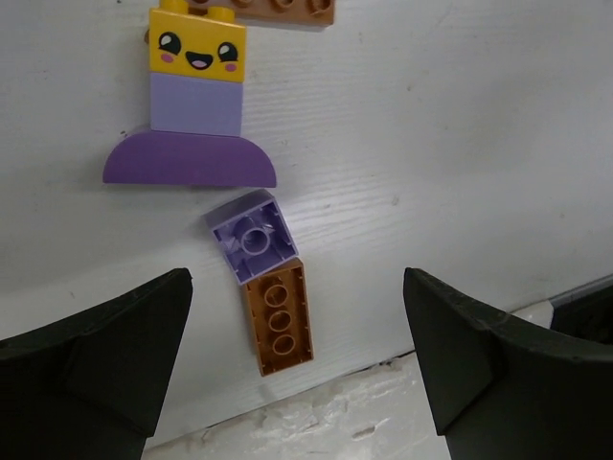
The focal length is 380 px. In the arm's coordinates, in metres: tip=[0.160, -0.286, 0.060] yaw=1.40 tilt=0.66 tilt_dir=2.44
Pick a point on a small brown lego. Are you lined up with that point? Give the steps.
Small brown lego: pixel (280, 321)
Spot straight below the gripper: (273, 251)
Error right in the picture ≈ 0.006 m
Error up in the picture ≈ -0.047 m
Picture right, in the arm's axes = (cos(yaw), sin(yaw)) = (cos(1.40), sin(1.40)) = (0.170, 0.985)
Picture up, in the arm's axes = (-sin(yaw), cos(yaw)) = (-0.985, 0.170)
Move = error right · picture right + error up · picture up = 0.006 · (0.170, 0.985) + (-0.047) · (-0.985, 0.170) = (0.047, -0.002) m
New position = tip + move = (0.160, -0.286) + (0.047, -0.002) = (0.207, -0.288) m
Length of the move = √(0.047² + (-0.002)²) = 0.047 m
Lined up (within 0.02 m)? 0.047 ≥ 0.02, so no
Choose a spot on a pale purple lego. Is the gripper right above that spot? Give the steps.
Pale purple lego: pixel (251, 237)
Spot straight below the gripper: (273, 251)
Error right in the picture ≈ -0.011 m
Error up in the picture ≈ 0.008 m
Picture right, in the arm's axes = (cos(yaw), sin(yaw)) = (cos(1.40), sin(1.40)) = (0.170, 0.985)
Picture up, in the arm's axes = (-sin(yaw), cos(yaw)) = (-0.985, 0.170)
Move = error right · picture right + error up · picture up = -0.011 · (0.170, 0.985) + 0.008 · (-0.985, 0.170) = (-0.010, -0.009) m
New position = tip + move = (0.160, -0.286) + (-0.010, -0.009) = (0.150, -0.295) m
Length of the move = √((-0.010)² + (-0.009)²) = 0.013 m
Lined up (within 0.02 m)? 0.013 < 0.02, so yes
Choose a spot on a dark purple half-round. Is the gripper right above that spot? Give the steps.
Dark purple half-round: pixel (190, 159)
Spot straight below the gripper: (273, 251)
Error right in the picture ≈ -0.034 m
Error up in the picture ≈ 0.046 m
Picture right, in the arm's axes = (cos(yaw), sin(yaw)) = (cos(1.40), sin(1.40)) = (0.170, 0.985)
Picture up, in the arm's axes = (-sin(yaw), cos(yaw)) = (-0.985, 0.170)
Move = error right · picture right + error up · picture up = -0.034 · (0.170, 0.985) + 0.046 · (-0.985, 0.170) = (-0.051, -0.026) m
New position = tip + move = (0.160, -0.286) + (-0.051, -0.026) = (0.109, -0.312) m
Length of the move = √((-0.051)² + (-0.026)²) = 0.057 m
Lined up (within 0.02 m)? 0.057 ≥ 0.02, so no
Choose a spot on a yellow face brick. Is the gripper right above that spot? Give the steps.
Yellow face brick: pixel (196, 43)
Spot straight below the gripper: (273, 251)
Error right in the picture ≈ -0.029 m
Error up in the picture ≈ 0.084 m
Picture right, in the arm's axes = (cos(yaw), sin(yaw)) = (cos(1.40), sin(1.40)) = (0.170, 0.985)
Picture up, in the arm's axes = (-sin(yaw), cos(yaw)) = (-0.985, 0.170)
Move = error right · picture right + error up · picture up = -0.029 · (0.170, 0.985) + 0.084 · (-0.985, 0.170) = (-0.088, -0.014) m
New position = tip + move = (0.160, -0.286) + (-0.088, -0.014) = (0.072, -0.300) m
Length of the move = √((-0.088)² + (-0.014)²) = 0.089 m
Lined up (within 0.02 m)? 0.089 ≥ 0.02, so no
